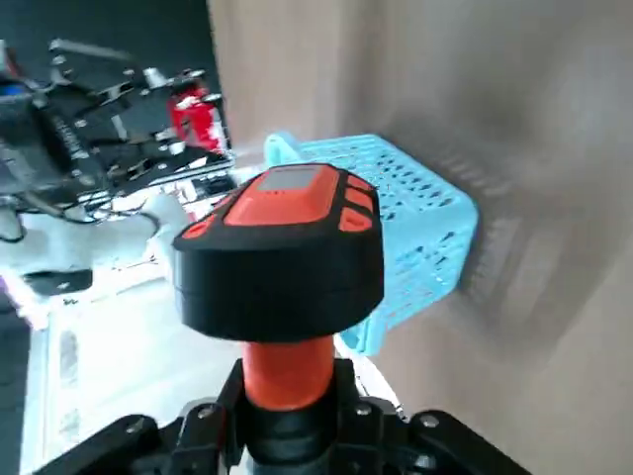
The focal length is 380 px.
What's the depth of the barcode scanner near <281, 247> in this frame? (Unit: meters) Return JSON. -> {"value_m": 0.105}
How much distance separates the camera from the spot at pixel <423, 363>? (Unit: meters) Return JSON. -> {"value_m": 0.549}
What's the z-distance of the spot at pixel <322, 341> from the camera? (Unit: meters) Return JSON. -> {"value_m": 0.126}
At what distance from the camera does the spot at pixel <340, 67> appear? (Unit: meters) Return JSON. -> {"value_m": 0.511}
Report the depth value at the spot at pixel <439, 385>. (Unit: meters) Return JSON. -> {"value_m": 0.528}
